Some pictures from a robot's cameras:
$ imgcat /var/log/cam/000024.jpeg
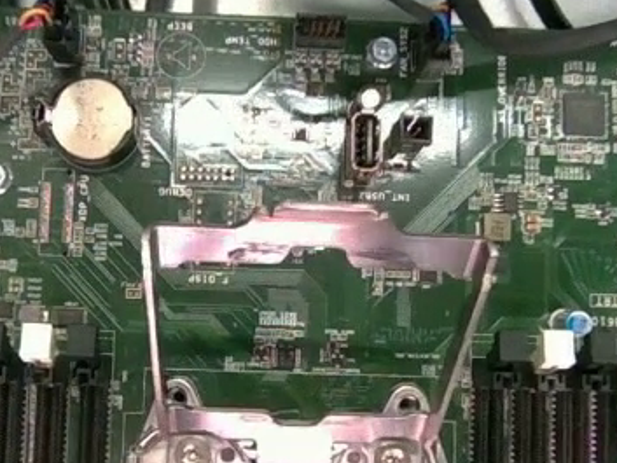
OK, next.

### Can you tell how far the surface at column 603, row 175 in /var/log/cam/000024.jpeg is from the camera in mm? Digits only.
182

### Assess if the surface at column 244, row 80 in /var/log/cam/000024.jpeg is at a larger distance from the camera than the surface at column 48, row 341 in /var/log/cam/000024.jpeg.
yes

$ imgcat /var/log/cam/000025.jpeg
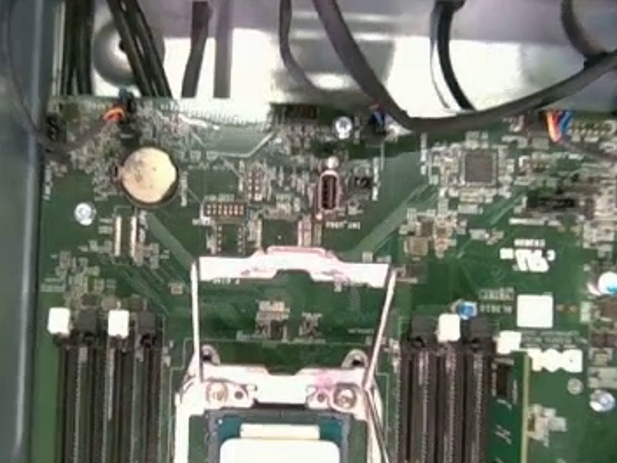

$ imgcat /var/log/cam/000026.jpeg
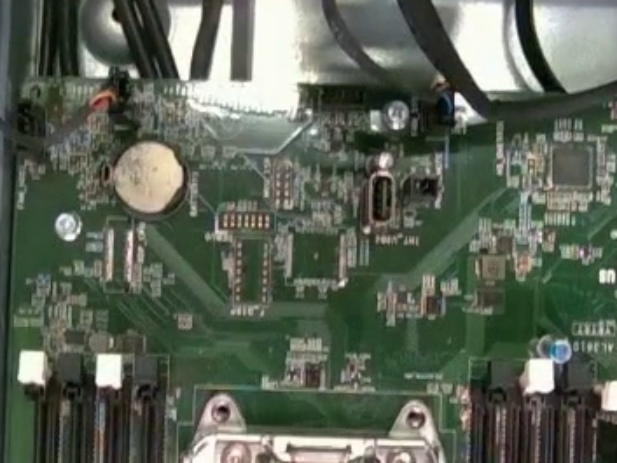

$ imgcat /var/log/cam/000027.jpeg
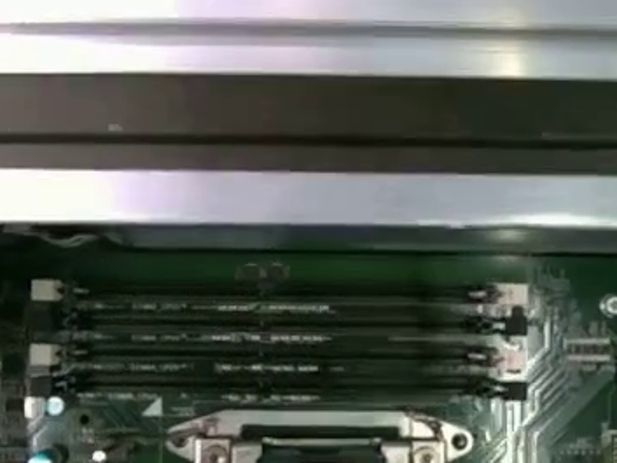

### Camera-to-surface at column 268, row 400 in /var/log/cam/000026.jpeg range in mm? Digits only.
196

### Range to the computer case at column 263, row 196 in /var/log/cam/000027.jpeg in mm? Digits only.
85

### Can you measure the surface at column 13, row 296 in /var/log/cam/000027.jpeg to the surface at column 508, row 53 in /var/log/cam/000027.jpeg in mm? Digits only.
202

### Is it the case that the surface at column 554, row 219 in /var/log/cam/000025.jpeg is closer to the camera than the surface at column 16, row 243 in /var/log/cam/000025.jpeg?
no

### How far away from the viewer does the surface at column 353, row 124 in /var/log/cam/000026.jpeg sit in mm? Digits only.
208

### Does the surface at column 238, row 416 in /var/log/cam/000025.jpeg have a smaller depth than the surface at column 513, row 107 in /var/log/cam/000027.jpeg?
no

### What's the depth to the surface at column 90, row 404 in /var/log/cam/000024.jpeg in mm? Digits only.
158

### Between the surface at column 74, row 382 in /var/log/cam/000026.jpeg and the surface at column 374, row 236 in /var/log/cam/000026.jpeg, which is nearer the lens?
surface at column 74, row 382 in /var/log/cam/000026.jpeg

